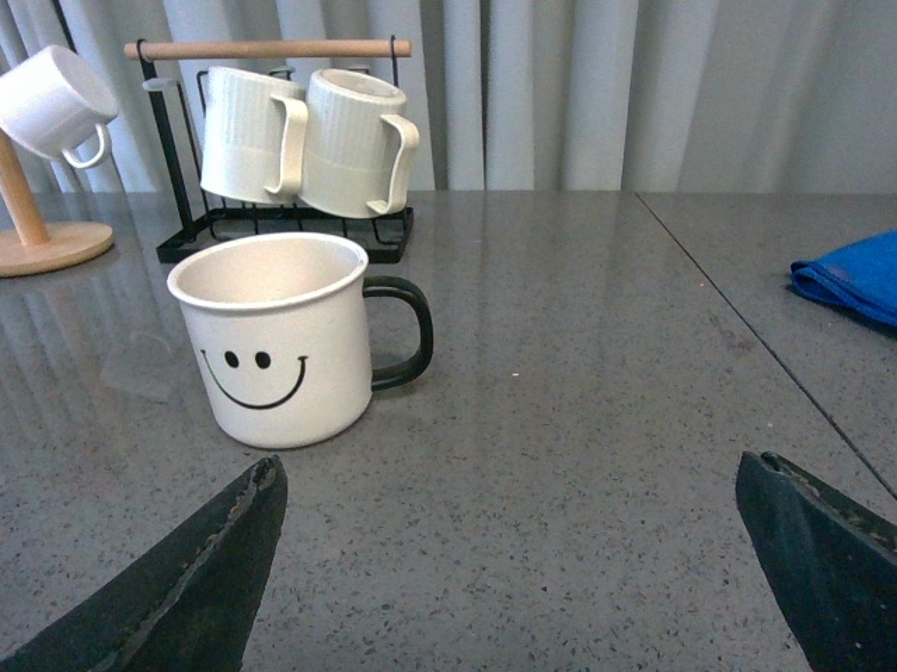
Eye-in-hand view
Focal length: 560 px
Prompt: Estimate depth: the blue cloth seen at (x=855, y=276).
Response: approx. 412 mm

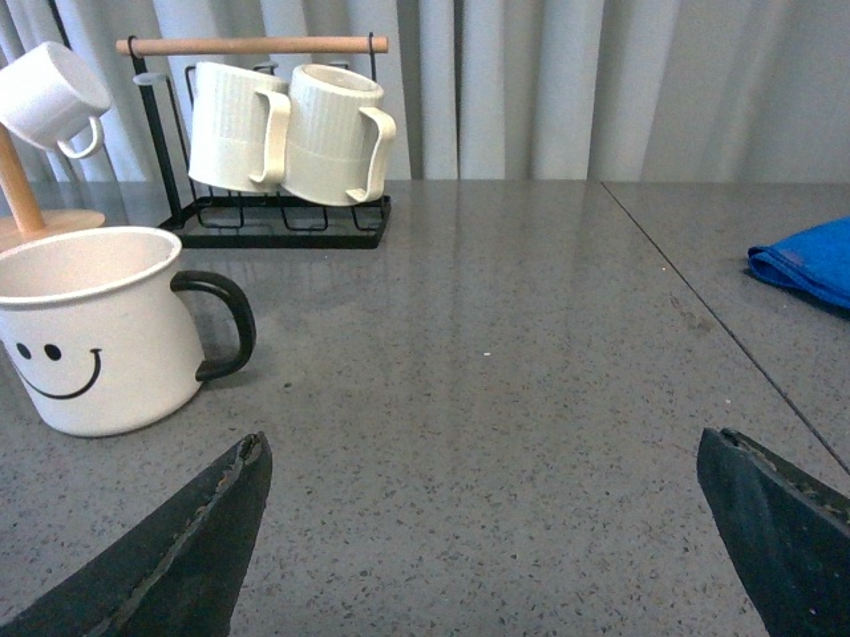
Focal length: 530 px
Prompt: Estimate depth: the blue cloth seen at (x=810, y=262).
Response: approx. 412 mm

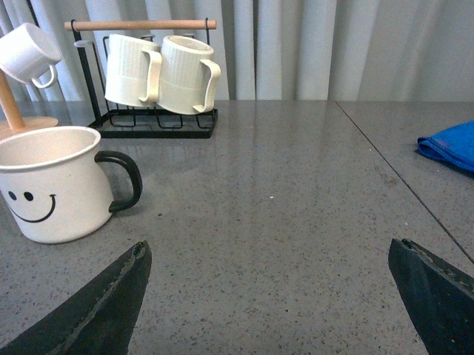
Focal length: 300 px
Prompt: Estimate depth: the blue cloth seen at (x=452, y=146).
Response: approx. 410 mm

